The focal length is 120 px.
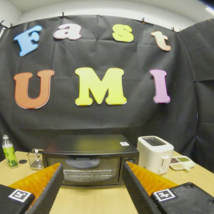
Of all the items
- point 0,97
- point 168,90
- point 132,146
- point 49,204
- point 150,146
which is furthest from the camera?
point 168,90

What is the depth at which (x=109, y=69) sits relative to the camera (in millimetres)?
892

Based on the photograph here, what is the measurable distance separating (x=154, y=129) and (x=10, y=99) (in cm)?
107.9

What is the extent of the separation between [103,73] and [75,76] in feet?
0.669

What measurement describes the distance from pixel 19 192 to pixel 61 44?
107.0cm

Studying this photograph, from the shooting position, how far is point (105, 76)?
0.872m

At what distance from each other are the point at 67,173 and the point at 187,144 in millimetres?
1045

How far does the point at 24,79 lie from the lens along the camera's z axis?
0.733 meters

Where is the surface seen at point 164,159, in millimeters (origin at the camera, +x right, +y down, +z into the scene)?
(247, 236, 434)

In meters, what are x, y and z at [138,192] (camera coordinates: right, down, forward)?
(0.030, 0.080, 0.078)

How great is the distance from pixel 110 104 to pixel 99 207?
2.229ft

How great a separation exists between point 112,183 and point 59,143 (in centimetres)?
27.4

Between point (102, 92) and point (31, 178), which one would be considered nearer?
point (31, 178)

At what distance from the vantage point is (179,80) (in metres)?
0.965

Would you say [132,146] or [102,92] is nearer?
[132,146]

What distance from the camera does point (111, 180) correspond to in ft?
1.249

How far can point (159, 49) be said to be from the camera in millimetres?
989

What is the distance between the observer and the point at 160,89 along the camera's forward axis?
0.895 m

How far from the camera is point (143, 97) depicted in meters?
0.866

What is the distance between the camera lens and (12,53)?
2.401ft

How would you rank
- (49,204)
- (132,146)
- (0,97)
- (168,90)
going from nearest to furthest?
(49,204)
(132,146)
(0,97)
(168,90)

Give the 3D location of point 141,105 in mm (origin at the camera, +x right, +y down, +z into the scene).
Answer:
(242, -19, 851)
